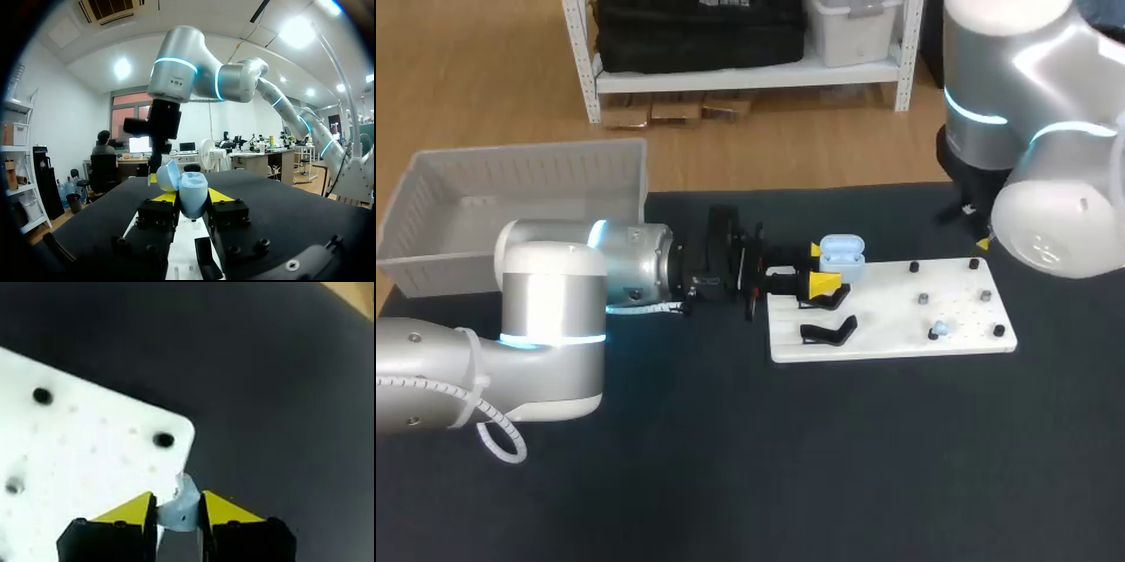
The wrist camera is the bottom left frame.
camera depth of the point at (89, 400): 17.9 centimetres
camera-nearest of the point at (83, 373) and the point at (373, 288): the point at (83, 373)
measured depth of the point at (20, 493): 15.7 centimetres
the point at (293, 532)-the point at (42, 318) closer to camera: the point at (42, 318)
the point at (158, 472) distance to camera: 19.1 centimetres
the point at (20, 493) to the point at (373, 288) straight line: 189.3 centimetres
